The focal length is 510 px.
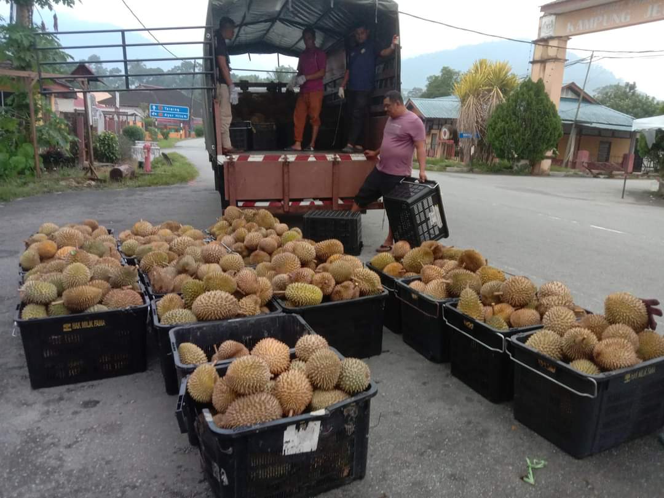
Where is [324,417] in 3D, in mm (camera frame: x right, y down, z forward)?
(-32, 757, 2287)

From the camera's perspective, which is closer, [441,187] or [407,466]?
[407,466]

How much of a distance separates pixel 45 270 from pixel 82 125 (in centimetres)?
1524

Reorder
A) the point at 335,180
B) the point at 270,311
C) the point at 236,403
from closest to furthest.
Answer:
the point at 236,403 → the point at 270,311 → the point at 335,180

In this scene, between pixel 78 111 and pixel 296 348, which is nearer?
pixel 296 348

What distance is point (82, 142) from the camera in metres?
17.6

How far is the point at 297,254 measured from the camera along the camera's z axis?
4246mm

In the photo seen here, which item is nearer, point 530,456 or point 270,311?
point 530,456

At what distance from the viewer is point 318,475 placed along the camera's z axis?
2.41 meters

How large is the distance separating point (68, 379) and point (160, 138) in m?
58.6

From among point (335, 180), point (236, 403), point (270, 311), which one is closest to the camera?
point (236, 403)

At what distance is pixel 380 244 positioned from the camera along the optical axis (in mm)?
8023

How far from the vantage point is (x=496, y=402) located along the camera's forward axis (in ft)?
11.0

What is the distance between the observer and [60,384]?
3.51 metres

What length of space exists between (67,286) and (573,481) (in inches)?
135

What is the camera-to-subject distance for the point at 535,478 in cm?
265

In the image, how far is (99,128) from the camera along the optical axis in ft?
116

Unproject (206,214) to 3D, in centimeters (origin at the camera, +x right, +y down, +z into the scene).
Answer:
(-260, -71, 1055)

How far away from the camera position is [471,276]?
12.5 ft

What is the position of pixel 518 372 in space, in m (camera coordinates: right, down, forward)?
(1.12, 0.74, 3.06)

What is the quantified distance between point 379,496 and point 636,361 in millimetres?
1545

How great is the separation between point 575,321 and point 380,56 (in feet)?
20.8

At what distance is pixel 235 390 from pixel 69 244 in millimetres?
3120
